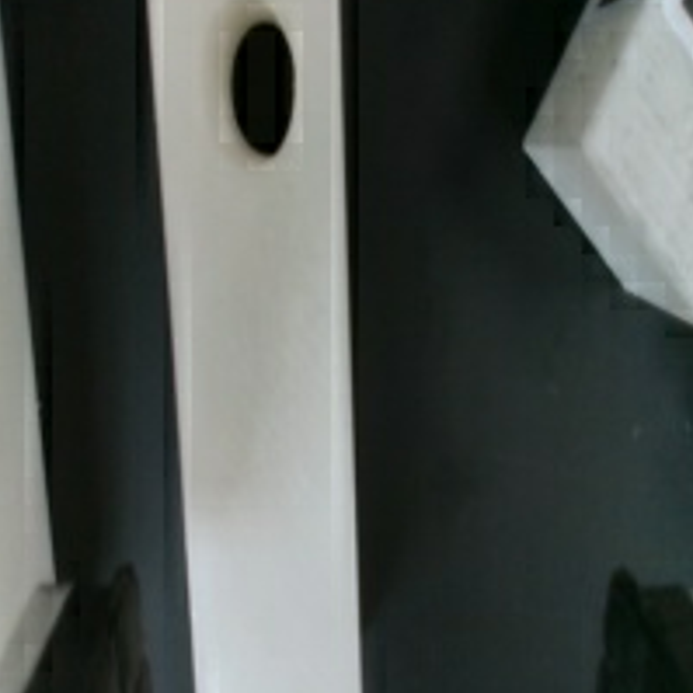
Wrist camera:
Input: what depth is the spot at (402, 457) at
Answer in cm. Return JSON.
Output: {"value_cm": 12.9}
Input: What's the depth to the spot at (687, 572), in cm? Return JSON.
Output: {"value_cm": 13.6}
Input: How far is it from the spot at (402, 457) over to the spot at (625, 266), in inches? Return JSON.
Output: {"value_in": 2.1}
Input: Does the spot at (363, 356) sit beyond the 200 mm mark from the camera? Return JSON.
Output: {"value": false}
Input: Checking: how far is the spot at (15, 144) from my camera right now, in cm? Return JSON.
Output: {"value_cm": 11.7}
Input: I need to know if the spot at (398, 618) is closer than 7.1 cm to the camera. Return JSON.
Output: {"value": false}
